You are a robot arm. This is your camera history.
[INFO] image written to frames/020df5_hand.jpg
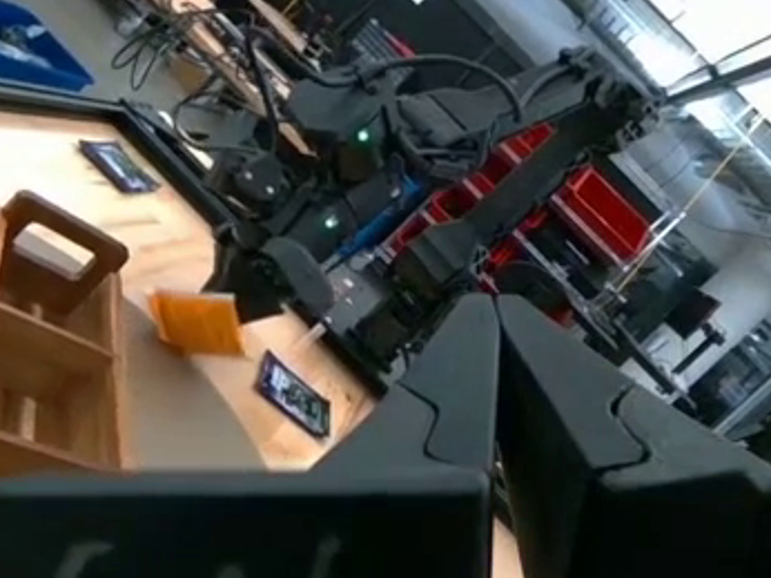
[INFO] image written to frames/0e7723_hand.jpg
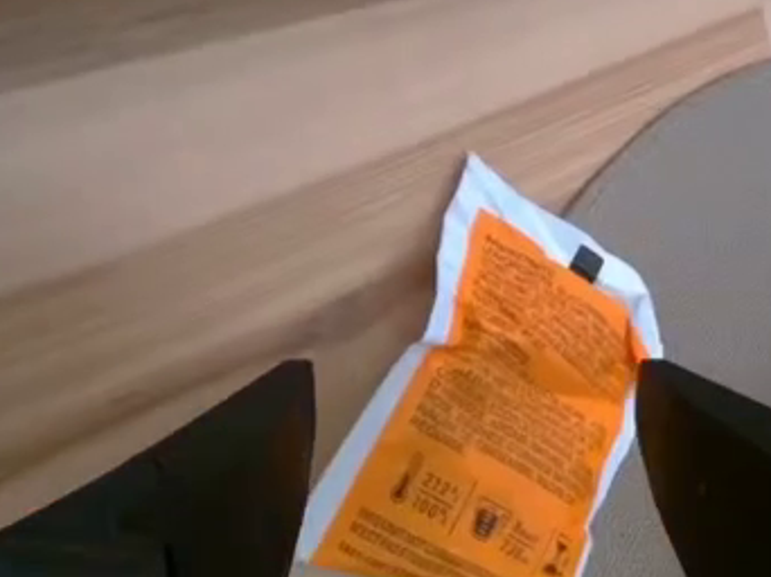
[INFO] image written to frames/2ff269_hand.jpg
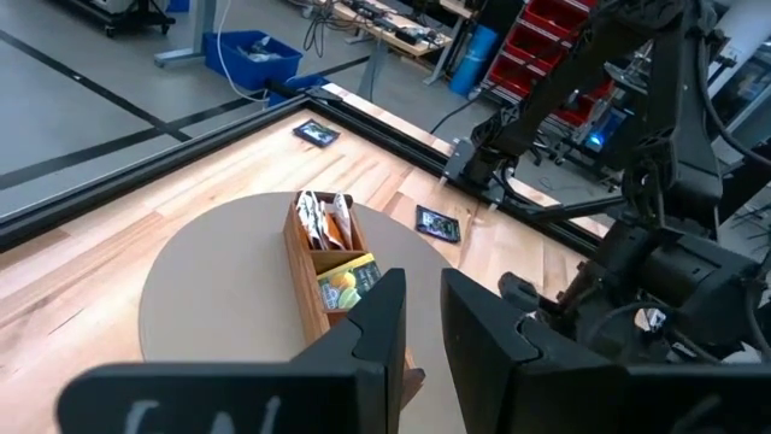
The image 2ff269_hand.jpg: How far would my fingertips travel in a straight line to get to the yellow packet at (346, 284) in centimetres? 30.7
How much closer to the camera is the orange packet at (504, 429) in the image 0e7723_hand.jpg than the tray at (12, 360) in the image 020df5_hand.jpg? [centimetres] 20.8
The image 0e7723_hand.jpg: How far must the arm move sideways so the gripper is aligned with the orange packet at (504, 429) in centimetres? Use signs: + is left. -0.6
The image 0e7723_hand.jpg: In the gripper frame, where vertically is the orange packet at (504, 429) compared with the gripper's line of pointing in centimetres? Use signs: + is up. -1.5
